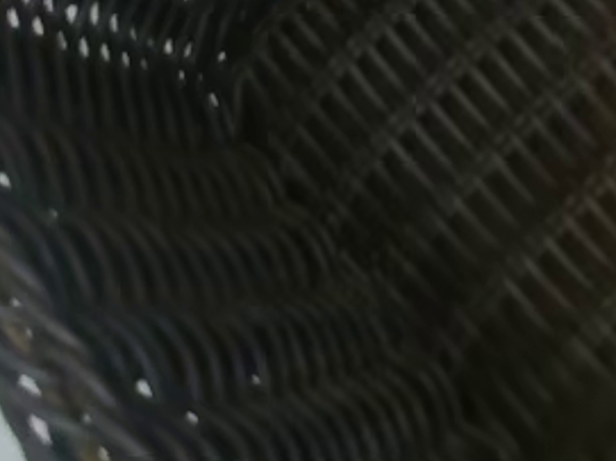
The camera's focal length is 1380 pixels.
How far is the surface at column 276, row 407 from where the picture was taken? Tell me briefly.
Approximately 10.0 inches.
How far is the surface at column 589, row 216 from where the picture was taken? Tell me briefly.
Approximately 11.3 inches.
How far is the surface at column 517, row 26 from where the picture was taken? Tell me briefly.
Approximately 11.9 inches.
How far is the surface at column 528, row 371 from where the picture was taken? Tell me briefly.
Approximately 11.1 inches.
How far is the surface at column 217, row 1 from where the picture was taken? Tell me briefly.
Approximately 12.9 inches.
